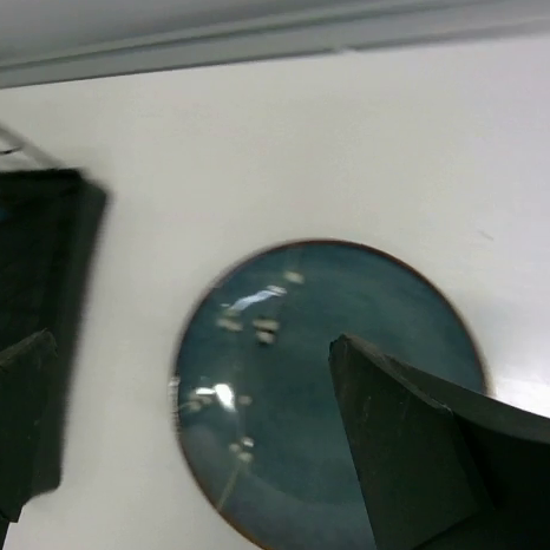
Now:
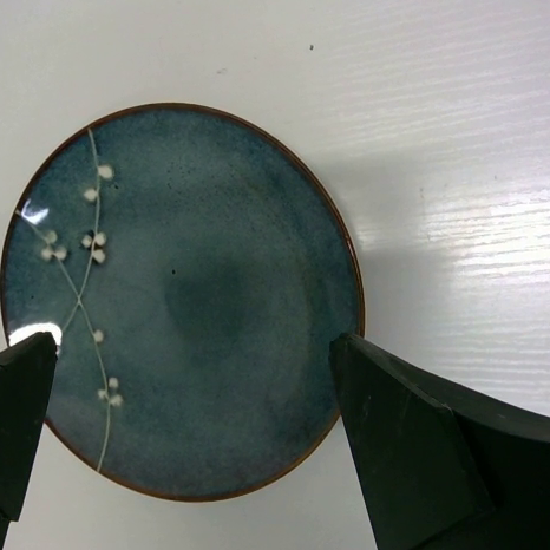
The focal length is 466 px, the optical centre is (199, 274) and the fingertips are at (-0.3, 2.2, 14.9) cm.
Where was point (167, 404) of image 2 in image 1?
[288, 472]
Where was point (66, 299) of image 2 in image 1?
[229, 362]
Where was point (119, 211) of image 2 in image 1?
[297, 310]
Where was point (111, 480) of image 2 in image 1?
[226, 522]
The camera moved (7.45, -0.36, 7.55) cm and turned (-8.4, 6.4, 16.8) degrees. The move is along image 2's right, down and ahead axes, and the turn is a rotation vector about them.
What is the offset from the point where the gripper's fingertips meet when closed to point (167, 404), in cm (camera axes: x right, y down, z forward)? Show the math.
Same point in image 1: (288, 472)
Lens distortion: small
Corrected for the turn = (288, 472) rotated by (8.4, -6.4, -16.8) degrees = (273, 369)
Parallax in x = 273 - 167 = 106 px
Pixels from centre = 273 - 199 = 74 px
Depth = (focal length * move right - pixels from centre * move ahead) / parallax = (466 * 7.45 - 74 * 7.55) / 106 = (3471.7 - 558.7) / 106 = 2913 / 106 = 27.5 cm
Right of the camera = (x - centre x) * depth / focal length = (167 - 199) * 27.5 / 466 = -1.9 cm
Down from the camera = (y - centre y) * depth / focal length = (404 - 274) * 27.5 / 466 = 7.7 cm
From the fingertips = (right, down, depth) - fingertips = (-1.9, 7.7, 27.5) - (-0.3, 2.2, 14.9) = (-1.6, 5.5, 12.6) cm
Would closing now pinch that exact spot? no
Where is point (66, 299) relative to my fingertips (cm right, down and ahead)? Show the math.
Same point in image 1: (229, 362)
Lens distortion: small
Corrected for the turn = (229, 362) rotated by (8.4, -6.4, -16.8) degrees = (191, 289)
Parallax in x = 191 - 66 = 125 px
Pixels from centre = 191 - 199 = -8 px
Depth = (focal length * move right - pixels from centre * move ahead) / parallax = (466 * 7.45 - (-8) * 7.55) / 125 = (3471.7 - (-60.4)) / 125 = 3532.1 / 125 = 28.3 cm
Right of the camera = (x - centre x) * depth / focal length = (66 - 199) * 28.3 / 466 = -8.1 cm
Down from the camera = (y - centre y) * depth / focal length = (299 - 274) * 28.3 / 466 = 1.5 cm
From the fingertips = (right, down, depth) - fingertips = (-8.1, 1.5, 28.3) - (-0.3, 2.2, 14.9) = (-7.8, -0.7, 13.4) cm
Would closing now pinch that exact spot? no
